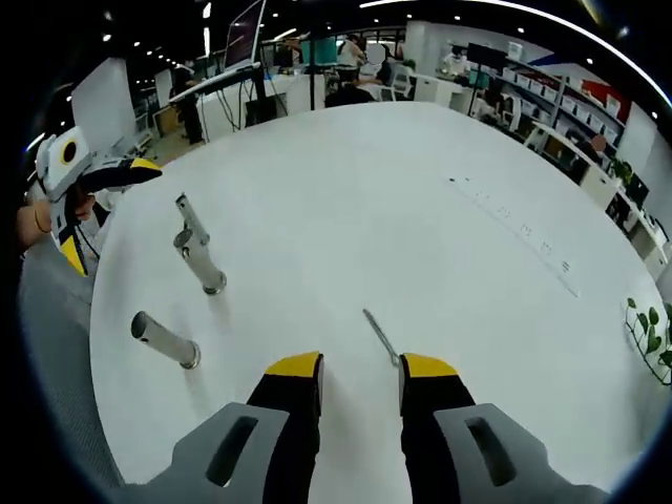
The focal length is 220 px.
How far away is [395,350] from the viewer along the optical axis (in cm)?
15.2

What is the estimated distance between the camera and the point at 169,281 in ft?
0.589

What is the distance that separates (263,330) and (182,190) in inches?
12.20

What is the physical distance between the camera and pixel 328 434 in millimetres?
112

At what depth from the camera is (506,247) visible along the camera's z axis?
0.726 feet

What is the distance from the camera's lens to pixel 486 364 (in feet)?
0.457

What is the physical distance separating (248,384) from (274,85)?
2.158 metres

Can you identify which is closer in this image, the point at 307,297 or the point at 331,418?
the point at 331,418

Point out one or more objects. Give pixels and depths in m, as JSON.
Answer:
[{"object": "loose cotter pin", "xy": [380, 334], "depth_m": 0.159}]

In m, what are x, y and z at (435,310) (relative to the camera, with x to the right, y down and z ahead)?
(0.071, 0.045, 0.173)

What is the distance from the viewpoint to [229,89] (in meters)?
1.355

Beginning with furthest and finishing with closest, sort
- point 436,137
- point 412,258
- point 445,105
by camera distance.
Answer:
point 445,105
point 436,137
point 412,258

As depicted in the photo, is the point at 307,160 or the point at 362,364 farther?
the point at 307,160

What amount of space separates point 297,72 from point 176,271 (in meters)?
2.322

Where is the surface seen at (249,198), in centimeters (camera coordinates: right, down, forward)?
(-13.2, -7.6, 26.4)

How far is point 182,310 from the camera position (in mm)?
162

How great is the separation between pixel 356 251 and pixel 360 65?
8.886 feet

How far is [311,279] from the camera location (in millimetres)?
190
